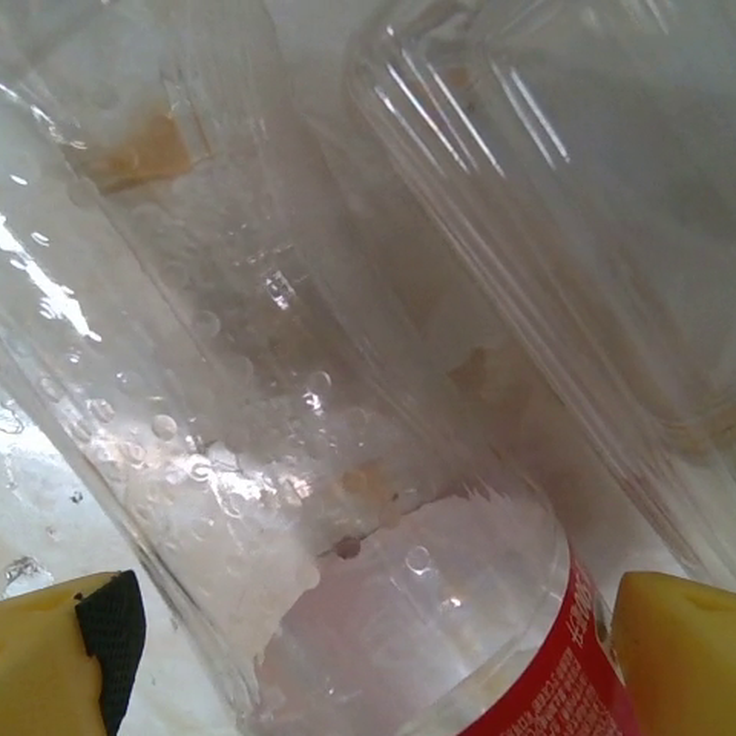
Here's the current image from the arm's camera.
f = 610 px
### I'm trying to aim at the bottle at (117, 213) — tell me the sideways and up/down shift.
A. left by 5.1cm, down by 5.0cm
B. left by 5.1cm, up by 5.0cm
C. right by 5.1cm, up by 5.0cm
D. right by 5.1cm, down by 5.0cm
B.

### Is the bottle at (117, 213) beyond where the jaws end up after a 3cm advance along their pointing direction?
A. No
B. Yes
B.

